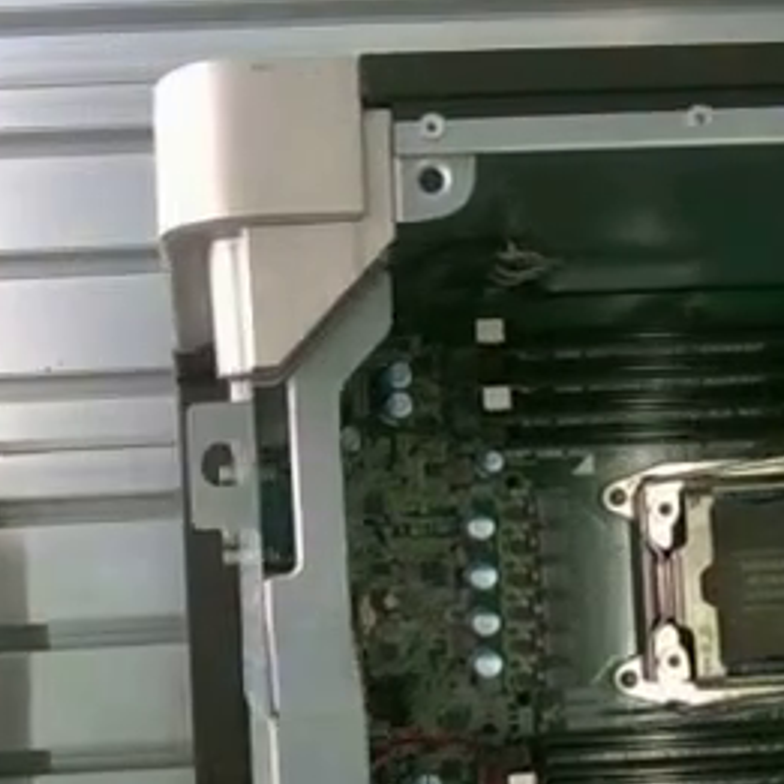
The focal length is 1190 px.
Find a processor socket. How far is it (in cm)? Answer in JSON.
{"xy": [773, 560], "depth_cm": 36.3}
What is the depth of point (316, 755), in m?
0.210
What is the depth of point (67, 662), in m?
0.378
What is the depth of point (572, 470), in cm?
36.4
